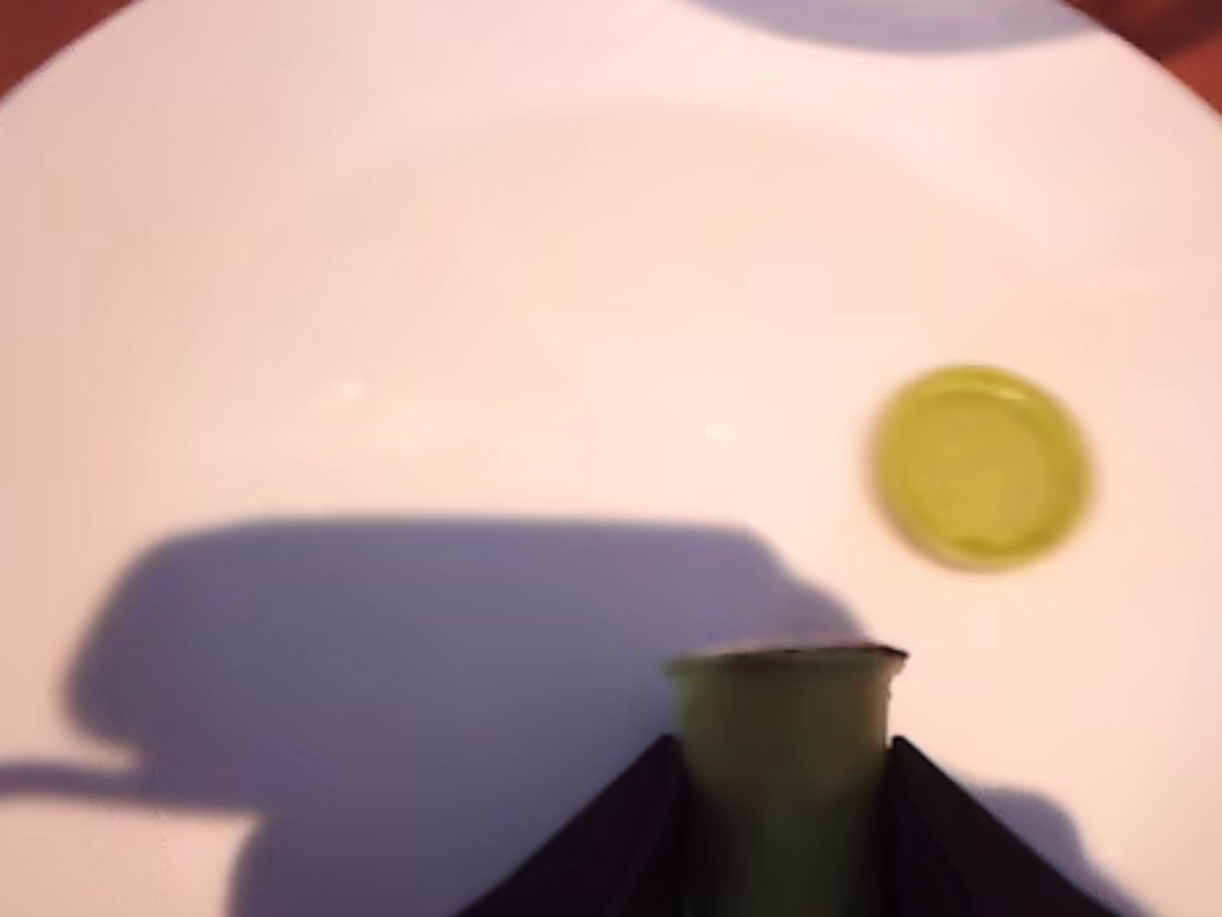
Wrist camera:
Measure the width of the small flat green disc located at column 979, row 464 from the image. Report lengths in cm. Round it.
Best guess: 3 centimeters.
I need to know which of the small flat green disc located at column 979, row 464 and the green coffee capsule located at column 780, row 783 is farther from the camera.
The small flat green disc, by depth.
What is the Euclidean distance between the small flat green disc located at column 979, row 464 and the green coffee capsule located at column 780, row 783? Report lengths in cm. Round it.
approx 7 centimeters
